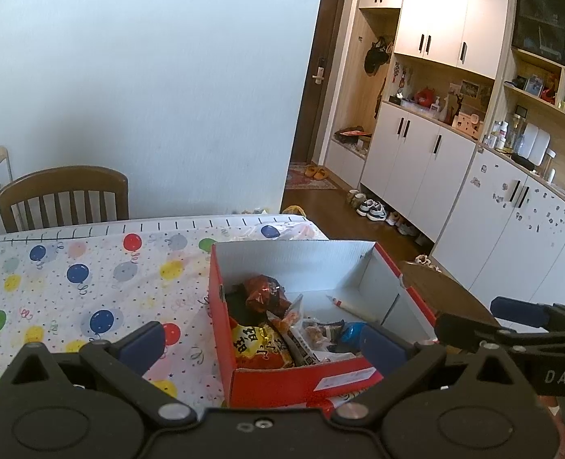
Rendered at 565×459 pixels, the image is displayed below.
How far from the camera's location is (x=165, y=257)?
0.523m

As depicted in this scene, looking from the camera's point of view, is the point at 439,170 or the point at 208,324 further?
the point at 439,170

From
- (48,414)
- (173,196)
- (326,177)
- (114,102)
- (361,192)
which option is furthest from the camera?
(326,177)

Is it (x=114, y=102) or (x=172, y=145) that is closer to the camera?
(x=114, y=102)

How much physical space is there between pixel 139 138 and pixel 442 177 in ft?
6.087

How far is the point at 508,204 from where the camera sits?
1435mm

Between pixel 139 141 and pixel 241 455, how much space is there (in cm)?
124.1

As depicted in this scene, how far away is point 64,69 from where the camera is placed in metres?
0.777

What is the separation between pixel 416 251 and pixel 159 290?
212.5 cm

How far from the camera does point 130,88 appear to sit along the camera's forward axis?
94.8 centimetres

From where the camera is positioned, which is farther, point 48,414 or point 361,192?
point 361,192

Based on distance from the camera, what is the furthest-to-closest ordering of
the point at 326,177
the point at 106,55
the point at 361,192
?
1. the point at 326,177
2. the point at 361,192
3. the point at 106,55

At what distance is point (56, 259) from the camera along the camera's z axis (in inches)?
17.76

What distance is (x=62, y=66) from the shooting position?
769 millimetres

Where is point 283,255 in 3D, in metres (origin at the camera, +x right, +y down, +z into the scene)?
(0.001, 0.040, 0.461)

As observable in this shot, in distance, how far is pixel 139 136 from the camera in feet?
3.505

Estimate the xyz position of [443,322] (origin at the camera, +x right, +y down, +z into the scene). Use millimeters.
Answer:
(96, 52, 154)

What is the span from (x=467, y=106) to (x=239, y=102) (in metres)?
1.748

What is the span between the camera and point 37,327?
0.324m

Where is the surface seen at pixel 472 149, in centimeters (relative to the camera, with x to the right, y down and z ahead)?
(123.0, -53.9, 163.2)

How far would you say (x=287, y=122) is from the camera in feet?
4.289

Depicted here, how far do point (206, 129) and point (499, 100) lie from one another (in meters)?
1.762

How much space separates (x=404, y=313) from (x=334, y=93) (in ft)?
9.263
